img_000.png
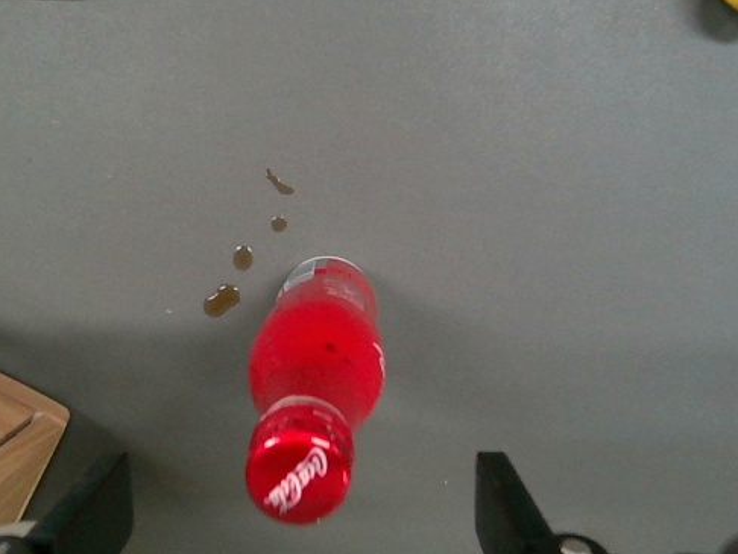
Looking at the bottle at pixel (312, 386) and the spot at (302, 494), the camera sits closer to the spot at (302, 494).
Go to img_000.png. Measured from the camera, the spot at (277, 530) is 35.6 centimeters away.
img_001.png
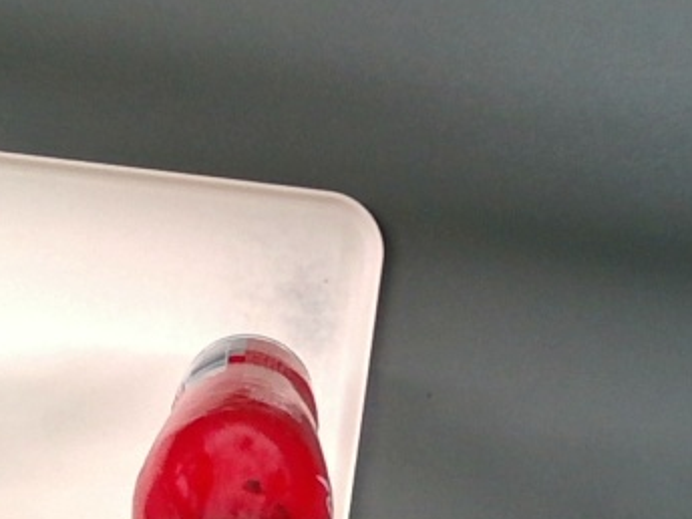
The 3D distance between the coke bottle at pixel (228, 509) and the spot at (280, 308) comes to 29.5 centimeters.
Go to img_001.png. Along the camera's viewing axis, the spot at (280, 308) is 45.3 centimeters out.
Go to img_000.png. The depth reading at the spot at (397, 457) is 35.0 centimeters.
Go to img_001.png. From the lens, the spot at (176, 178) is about 44.9 centimeters away.
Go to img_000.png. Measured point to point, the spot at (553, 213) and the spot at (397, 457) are 16.7 centimeters apart.
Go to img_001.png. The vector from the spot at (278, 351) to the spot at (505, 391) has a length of 22.9 centimeters.
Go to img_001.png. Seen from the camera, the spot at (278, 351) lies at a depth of 27.4 centimeters.
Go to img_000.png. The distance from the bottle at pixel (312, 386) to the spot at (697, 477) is 29.9 centimeters.
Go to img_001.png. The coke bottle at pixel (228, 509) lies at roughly 15.9 centimeters from the camera.
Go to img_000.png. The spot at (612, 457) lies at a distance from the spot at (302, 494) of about 27.2 centimeters.
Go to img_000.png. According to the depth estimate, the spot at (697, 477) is 36.3 centimeters from the camera.
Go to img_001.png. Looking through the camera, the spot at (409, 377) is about 46.1 centimeters away.
